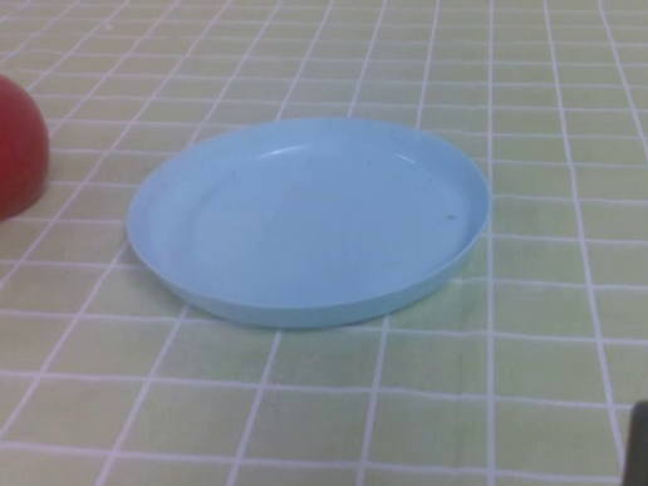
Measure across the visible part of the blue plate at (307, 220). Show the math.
True span ≈ 18.9 cm
Edge pixels: (127, 224), (486, 224)
Span in pixels = 486 − 127 = 359 px
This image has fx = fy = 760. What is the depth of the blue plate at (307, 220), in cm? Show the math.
Distance = focal length × true span ÷ span in pixels = 760 × 18.9 ÷ 359 = 40.0 cm
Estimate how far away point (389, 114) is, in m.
0.54
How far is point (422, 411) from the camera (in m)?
0.32
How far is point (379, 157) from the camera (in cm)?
48.1
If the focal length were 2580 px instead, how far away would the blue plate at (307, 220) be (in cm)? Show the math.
Distance = focal length × true span ÷ span in pixels = 2580 × 18.9 ÷ 359 = 135.8 cm
